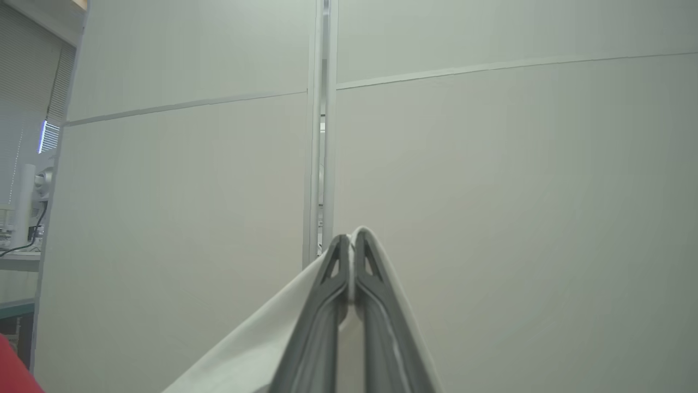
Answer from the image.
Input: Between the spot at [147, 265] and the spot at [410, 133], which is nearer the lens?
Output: The spot at [410, 133]
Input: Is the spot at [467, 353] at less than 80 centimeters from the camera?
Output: Yes
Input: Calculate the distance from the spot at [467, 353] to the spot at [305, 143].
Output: 58.7 centimeters
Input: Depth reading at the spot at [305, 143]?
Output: 63.3 centimeters
